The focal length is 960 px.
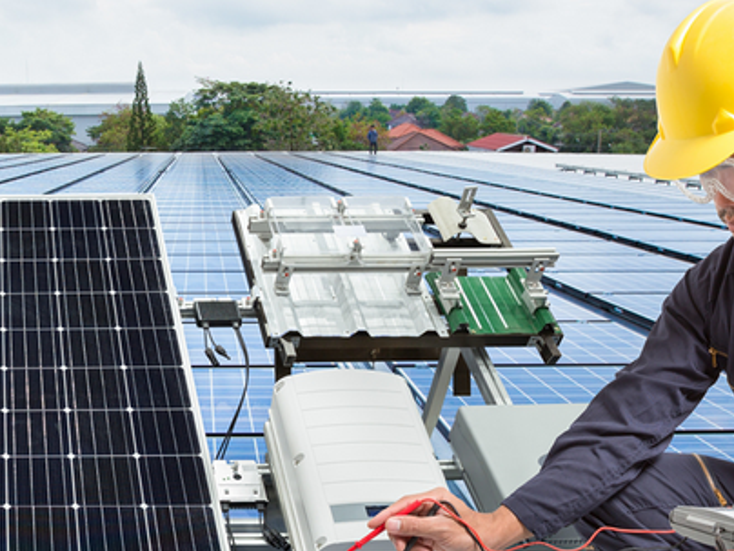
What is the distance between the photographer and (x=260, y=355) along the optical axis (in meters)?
6.31

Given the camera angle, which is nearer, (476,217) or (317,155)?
(476,217)

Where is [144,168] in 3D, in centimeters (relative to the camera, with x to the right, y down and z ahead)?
(-589, -285, 2578)

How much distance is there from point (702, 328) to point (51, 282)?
5.94 ft

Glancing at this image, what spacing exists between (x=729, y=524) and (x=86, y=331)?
1.62m

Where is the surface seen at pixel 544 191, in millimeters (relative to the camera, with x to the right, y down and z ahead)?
(3735, -1762, 20077)

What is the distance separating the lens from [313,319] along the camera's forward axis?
383 centimetres

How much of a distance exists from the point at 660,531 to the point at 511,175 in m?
23.2

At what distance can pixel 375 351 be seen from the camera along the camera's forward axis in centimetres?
379

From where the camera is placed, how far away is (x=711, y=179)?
2330 millimetres

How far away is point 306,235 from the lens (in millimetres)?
4241

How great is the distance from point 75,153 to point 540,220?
26.6 meters

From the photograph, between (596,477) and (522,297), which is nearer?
(596,477)

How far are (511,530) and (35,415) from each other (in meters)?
1.18

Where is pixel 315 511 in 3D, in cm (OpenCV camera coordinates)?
(-12, 56, 233)

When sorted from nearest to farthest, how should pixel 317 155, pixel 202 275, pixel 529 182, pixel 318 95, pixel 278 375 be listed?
1. pixel 278 375
2. pixel 202 275
3. pixel 529 182
4. pixel 317 155
5. pixel 318 95

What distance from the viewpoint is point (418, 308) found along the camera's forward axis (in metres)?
3.92

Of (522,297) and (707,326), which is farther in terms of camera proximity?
(522,297)

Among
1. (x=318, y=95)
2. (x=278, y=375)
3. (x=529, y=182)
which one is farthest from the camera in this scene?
(x=318, y=95)

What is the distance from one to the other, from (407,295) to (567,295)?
5.29 meters

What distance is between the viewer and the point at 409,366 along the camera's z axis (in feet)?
21.2

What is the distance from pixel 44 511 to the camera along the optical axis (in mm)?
2156

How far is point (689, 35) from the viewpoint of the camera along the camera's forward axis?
236cm
